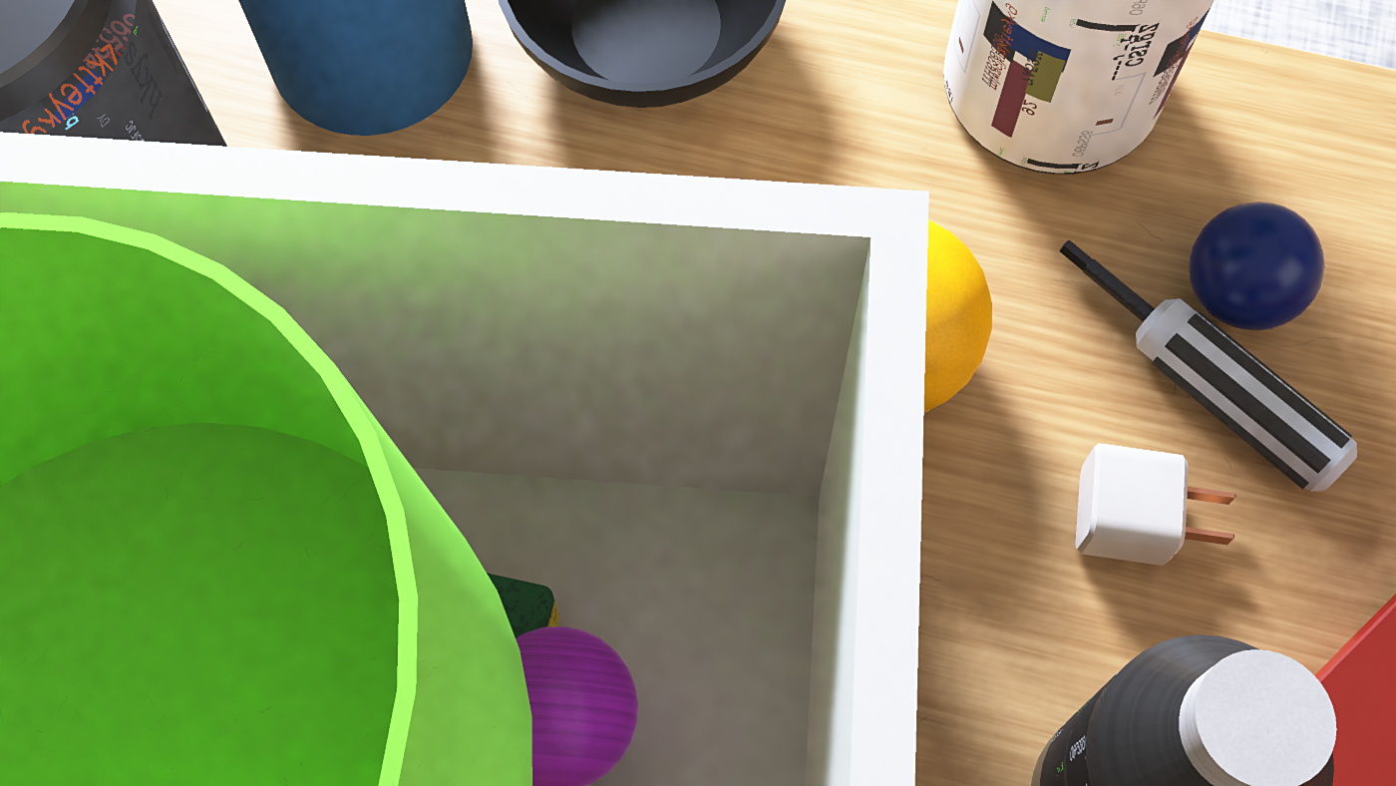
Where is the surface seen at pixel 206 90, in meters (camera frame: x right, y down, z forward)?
(-0.167, -0.103, 0.556)

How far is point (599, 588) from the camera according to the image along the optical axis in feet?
1.59

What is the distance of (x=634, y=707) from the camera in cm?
42.5

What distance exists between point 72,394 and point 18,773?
8.2 cm

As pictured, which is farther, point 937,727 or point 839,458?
point 937,727

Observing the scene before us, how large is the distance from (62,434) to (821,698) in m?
0.19

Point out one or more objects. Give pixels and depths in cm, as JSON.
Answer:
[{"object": "charger", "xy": [1139, 506], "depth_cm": 47.2}]

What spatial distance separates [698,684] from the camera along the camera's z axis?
1.555 ft

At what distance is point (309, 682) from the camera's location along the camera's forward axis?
0.35 m

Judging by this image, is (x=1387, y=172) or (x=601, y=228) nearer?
(x=601, y=228)

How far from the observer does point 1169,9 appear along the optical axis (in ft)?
1.50

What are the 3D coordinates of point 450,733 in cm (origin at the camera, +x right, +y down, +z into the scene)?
(-4.1, 5.7, 27.3)

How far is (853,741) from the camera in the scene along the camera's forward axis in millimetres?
302

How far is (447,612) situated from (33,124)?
203 millimetres

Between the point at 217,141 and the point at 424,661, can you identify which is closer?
the point at 424,661

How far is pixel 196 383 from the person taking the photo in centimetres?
35.2

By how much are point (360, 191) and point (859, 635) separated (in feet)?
0.46

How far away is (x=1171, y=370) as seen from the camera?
0.50 metres
